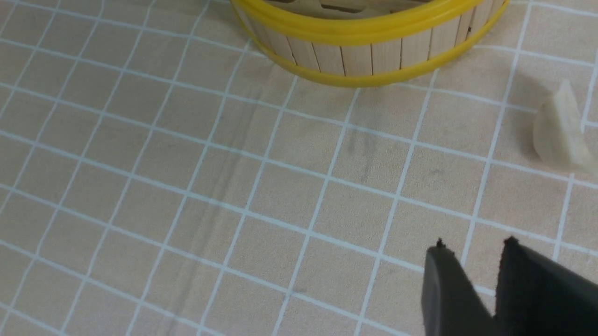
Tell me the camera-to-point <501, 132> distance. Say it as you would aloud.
two hundred seventy-nine millimetres
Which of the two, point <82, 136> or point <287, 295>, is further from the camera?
point <82, 136>
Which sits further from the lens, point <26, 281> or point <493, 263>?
point <26, 281>
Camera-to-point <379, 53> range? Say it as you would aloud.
two hundred seventy-one millimetres
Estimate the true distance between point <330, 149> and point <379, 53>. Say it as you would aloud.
seventy-two millimetres
